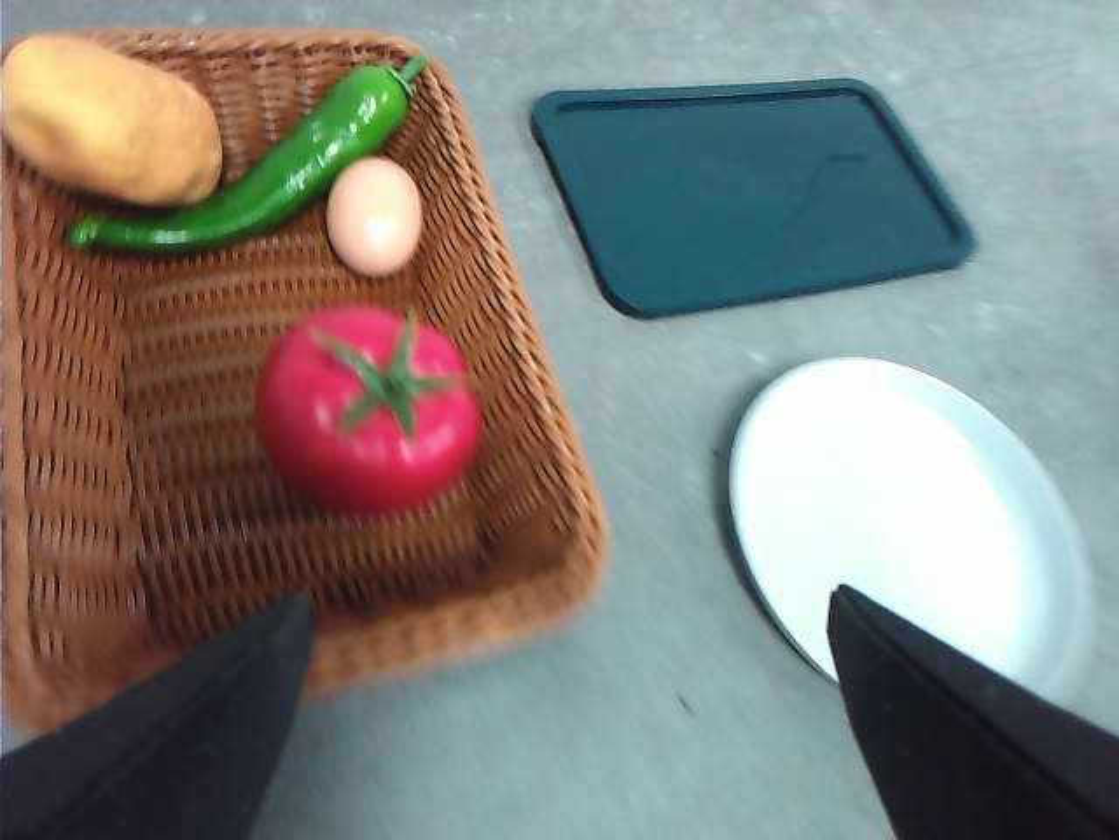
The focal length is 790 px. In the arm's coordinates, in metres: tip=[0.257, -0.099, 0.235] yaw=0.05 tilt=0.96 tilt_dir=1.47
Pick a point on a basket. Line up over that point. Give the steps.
Basket: pixel (105, 508)
Where the gripper would land: (458, 813)
Gap right in the image ≈ -0.139 m
Gap up in the image ≈ 0.094 m
Image right, in the arm's axes = (cos(yaw), sin(yaw)) = (cos(0.05), sin(0.05)) = (0.999, 0.050)
Image up, in the arm's axes = (-sin(yaw), cos(yaw)) = (-0.050, 0.999)
Move = gap right × image right + gap up × image up = -0.139 × (0.999, 0.050) + 0.094 × (-0.050, 0.999) = (-0.144, 0.087) m
Goal = tip + move = (0.257, -0.099) + (-0.144, 0.087) = (0.113, -0.012) m
Length of the move = √((-0.144)² + 0.087²) = 0.168 m
Lined up already (within 0.02 m)? 0.168 ≥ 0.02, so no
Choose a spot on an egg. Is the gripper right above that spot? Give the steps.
Egg: pixel (375, 216)
Where the gripper would land: (458, 813)
Gap right in the image ≈ -0.061 m
Gap up in the image ≈ 0.230 m
Image right, in the arm's axes = (cos(yaw), sin(yaw)) = (cos(0.05), sin(0.05)) = (0.999, 0.050)
Image up, in the arm's axes = (-sin(yaw), cos(yaw)) = (-0.050, 0.999)
Move = gap right × image right + gap up × image up = -0.061 × (0.999, 0.050) + 0.230 × (-0.050, 0.999) = (-0.072, 0.227) m
Goal = tip + move = (0.257, -0.099) + (-0.072, 0.227) = (0.185, 0.128) m
Length of the move = √((-0.072)² + 0.227²) = 0.238 m
Lined up (within 0.02 m)? 0.238 ≥ 0.02, so no
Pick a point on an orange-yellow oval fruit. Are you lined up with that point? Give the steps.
Orange-yellow oval fruit: pixel (109, 123)
Where the gripper would land: (458, 813)
Gap right in the image ≈ -0.154 m
Gap up in the image ≈ 0.214 m
Image right, in the arm's axes = (cos(yaw), sin(yaw)) = (cos(0.05), sin(0.05)) = (0.999, 0.050)
Image up, in the arm's axes = (-sin(yaw), cos(yaw)) = (-0.050, 0.999)
Move = gap right × image right + gap up × image up = -0.154 × (0.999, 0.050) + 0.214 × (-0.050, 0.999) = (-0.165, 0.206) m
Goal = tip + move = (0.257, -0.099) + (-0.165, 0.206) = (0.092, 0.107) m
Length of the move = √((-0.165)² + 0.206²) = 0.264 m
Lined up (within 0.02 m)? 0.264 ≥ 0.02, so no
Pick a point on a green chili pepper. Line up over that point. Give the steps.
Green chili pepper: pixel (263, 175)
Where the gripper would land: (458, 813)
Gap right in the image ≈ -0.113 m
Gap up in the image ≈ 0.252 m
Image right, in the arm's axes = (cos(yaw), sin(yaw)) = (cos(0.05), sin(0.05)) = (0.999, 0.050)
Image up, in the arm's axes = (-sin(yaw), cos(yaw)) = (-0.050, 0.999)
Move = gap right × image right + gap up × image up = -0.113 × (0.999, 0.050) + 0.252 × (-0.050, 0.999) = (-0.125, 0.246) m
Goal = tip + move = (0.257, -0.099) + (-0.125, 0.246) = (0.132, 0.147) m
Length of the move = √((-0.125)² + 0.246²) = 0.276 m
Lined up already (within 0.02 m)? 0.276 ≥ 0.02, so no
